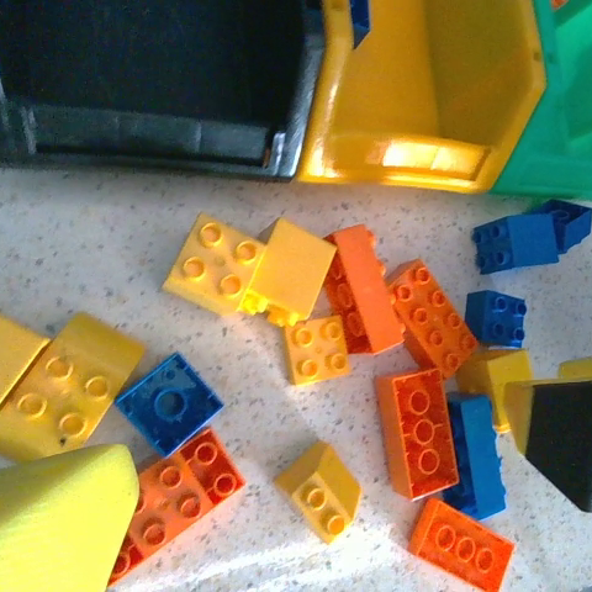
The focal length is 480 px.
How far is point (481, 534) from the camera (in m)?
0.28
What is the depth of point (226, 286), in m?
0.20
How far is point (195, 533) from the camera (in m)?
0.22
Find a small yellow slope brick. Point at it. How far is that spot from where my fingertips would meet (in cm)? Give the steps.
Where the fingertips would meet: pixel (370, 471), depth ≈ 9.3 cm
Small yellow slope brick: pixel (321, 490), depth ≈ 21.5 cm
Forward = object depth - fingertip depth = 21.5 - 9.3 = 12.2 cm
Right of the fingertips ≈ -2.0 cm
Down from the fingertips ≈ 5.3 cm
Distance = √(forward² + right² + down²) = √(12.2² + (-2.0)² + 5.3²) = 13.5 cm
